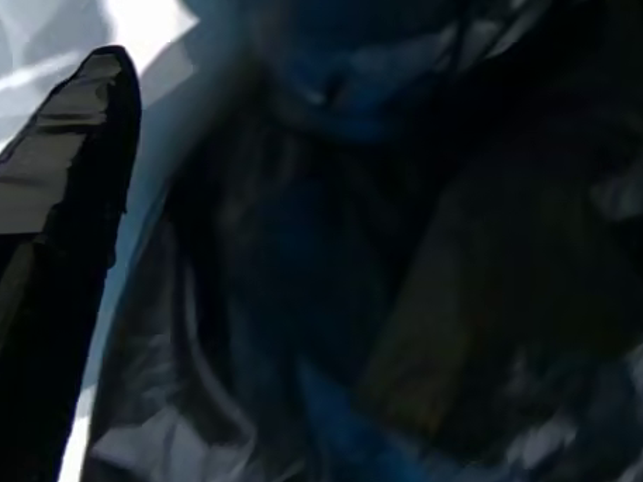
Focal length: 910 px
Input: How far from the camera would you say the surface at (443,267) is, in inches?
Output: 6.4 in.
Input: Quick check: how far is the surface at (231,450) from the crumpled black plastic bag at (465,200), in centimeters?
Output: 7.3 cm.
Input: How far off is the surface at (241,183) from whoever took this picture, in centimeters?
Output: 18.9 cm.
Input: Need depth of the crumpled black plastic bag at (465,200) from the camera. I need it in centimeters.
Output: 16.6 cm.
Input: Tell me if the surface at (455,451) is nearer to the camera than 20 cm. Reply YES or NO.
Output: YES.
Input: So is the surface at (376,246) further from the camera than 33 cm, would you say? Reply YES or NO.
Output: NO.
